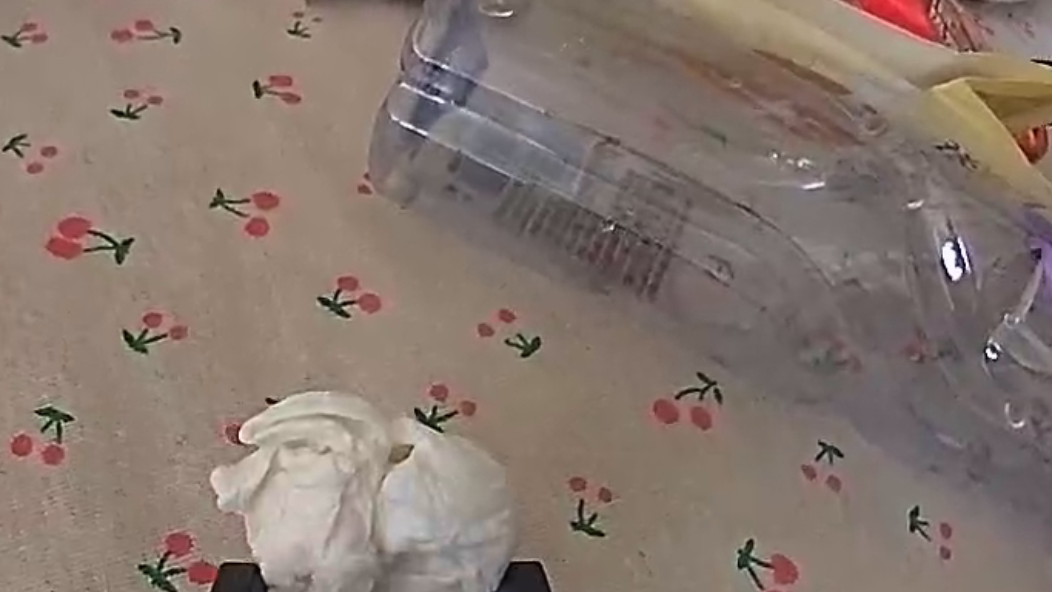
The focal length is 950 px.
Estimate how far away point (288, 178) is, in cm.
20.6
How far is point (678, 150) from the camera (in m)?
0.161
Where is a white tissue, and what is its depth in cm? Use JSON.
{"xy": [384, 532], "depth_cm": 11.6}
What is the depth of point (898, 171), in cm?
15.4
